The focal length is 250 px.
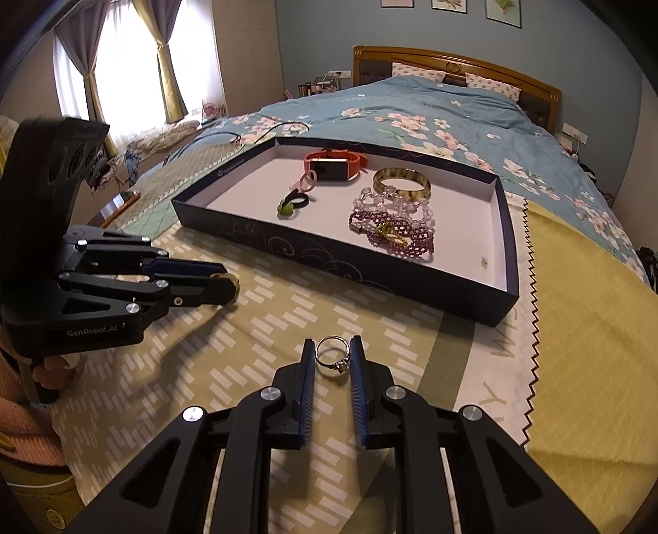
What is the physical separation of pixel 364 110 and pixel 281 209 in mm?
771

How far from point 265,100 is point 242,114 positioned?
365 millimetres

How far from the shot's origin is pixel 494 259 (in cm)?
17.5

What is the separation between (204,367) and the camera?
0.131 meters

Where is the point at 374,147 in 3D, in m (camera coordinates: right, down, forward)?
(0.053, -0.165, 0.269)

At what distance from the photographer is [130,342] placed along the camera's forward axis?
90mm

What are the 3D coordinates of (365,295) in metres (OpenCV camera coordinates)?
(0.023, 0.007, 0.161)

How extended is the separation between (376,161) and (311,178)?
0.083 meters

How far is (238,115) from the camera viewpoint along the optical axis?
199.3 centimetres

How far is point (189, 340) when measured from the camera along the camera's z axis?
0.143m

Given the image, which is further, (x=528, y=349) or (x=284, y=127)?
(x=284, y=127)

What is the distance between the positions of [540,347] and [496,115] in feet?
5.444

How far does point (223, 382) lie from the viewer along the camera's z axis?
0.412ft

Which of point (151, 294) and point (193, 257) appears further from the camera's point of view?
point (193, 257)

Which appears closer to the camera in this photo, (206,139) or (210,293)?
(210,293)

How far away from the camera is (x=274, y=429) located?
67 millimetres

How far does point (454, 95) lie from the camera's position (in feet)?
3.932
